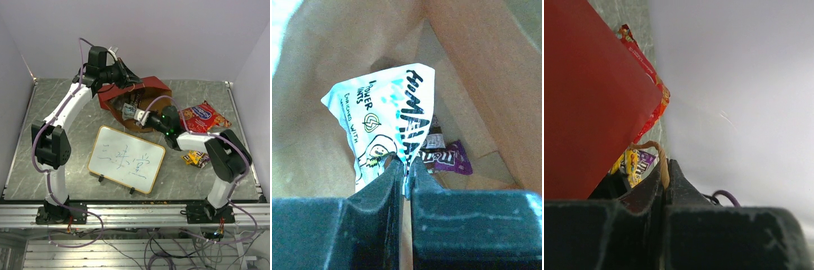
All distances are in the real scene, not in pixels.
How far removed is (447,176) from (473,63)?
20.0cm

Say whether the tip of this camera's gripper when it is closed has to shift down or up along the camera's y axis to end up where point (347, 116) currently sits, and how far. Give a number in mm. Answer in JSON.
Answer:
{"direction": "up", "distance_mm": 27}

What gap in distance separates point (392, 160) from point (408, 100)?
38 mm

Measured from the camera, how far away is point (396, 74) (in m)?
0.145

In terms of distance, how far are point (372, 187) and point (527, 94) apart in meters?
0.174

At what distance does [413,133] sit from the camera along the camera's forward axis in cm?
13.3

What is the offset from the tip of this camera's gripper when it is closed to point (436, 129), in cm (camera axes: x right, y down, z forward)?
(4.1, -2.4, 19.4)

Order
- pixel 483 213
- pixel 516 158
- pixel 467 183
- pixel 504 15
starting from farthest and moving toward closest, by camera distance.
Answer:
1. pixel 467 183
2. pixel 516 158
3. pixel 504 15
4. pixel 483 213

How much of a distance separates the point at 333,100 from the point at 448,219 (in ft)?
0.440

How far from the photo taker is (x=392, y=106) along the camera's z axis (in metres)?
0.134

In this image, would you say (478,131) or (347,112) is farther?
(478,131)

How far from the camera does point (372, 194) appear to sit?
3.28 inches

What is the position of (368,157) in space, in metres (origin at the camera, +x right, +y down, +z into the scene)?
(-0.023, 0.014, 0.137)

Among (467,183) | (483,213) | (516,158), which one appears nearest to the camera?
(483,213)

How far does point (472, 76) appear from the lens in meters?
0.285

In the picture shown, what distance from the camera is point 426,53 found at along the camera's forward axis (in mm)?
333

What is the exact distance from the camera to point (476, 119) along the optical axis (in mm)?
346

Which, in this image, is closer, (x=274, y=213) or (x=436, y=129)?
(x=274, y=213)

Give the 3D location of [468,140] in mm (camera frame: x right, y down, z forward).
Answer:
(101, 10, 357)

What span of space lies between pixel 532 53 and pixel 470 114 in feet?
0.610

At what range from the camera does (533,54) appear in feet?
0.535

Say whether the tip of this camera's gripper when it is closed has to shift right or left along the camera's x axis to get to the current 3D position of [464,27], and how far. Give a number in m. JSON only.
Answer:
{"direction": "right", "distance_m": 0.057}

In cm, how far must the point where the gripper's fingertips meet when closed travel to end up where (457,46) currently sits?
18.8

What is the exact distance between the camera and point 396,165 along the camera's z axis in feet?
0.399

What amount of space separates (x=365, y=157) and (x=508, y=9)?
148 mm

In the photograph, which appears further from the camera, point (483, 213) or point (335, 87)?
point (335, 87)

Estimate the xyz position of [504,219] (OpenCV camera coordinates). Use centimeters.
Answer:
(1.4, 1.2, 3.1)
